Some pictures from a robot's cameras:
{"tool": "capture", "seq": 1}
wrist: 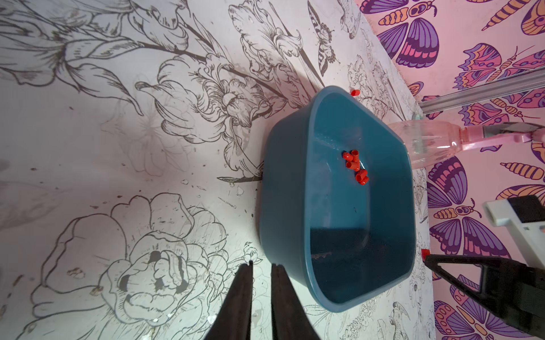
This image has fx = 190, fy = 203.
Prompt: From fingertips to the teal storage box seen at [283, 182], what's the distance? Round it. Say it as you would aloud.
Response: seven centimetres

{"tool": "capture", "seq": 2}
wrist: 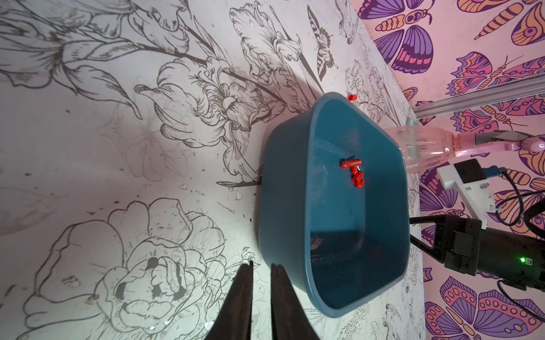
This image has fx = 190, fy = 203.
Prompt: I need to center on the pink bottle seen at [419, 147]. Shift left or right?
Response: right

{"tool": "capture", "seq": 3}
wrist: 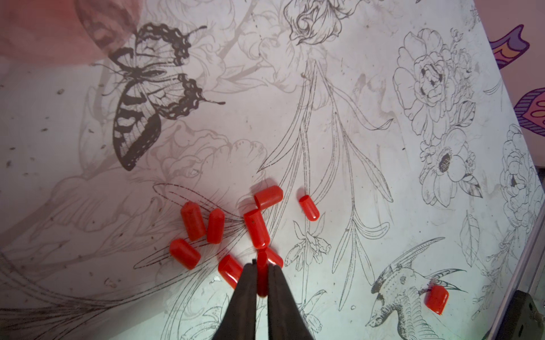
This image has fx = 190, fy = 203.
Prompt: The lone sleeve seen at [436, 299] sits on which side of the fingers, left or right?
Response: right

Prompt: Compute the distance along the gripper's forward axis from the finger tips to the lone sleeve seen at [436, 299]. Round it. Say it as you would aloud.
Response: five centimetres

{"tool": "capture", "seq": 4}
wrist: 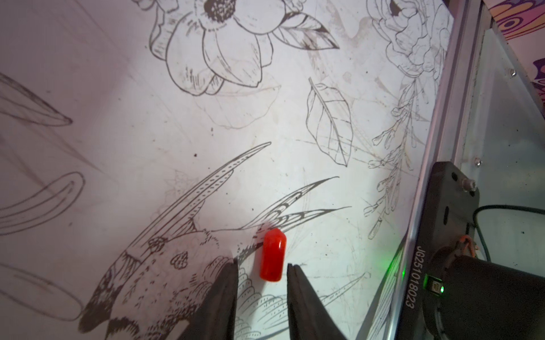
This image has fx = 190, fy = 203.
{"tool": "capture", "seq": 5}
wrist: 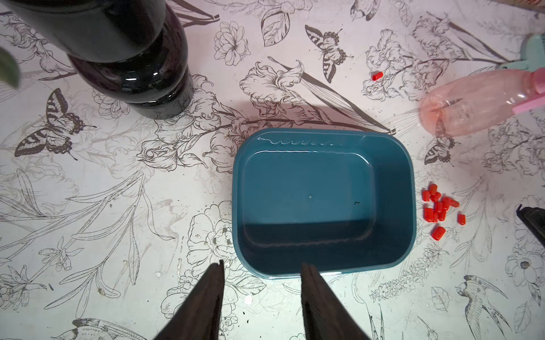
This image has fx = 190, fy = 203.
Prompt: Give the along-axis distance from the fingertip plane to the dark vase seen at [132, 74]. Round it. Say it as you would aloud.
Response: thirteen centimetres

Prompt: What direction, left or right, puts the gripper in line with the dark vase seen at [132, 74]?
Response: left

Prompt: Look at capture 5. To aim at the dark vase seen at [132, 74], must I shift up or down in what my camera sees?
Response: up

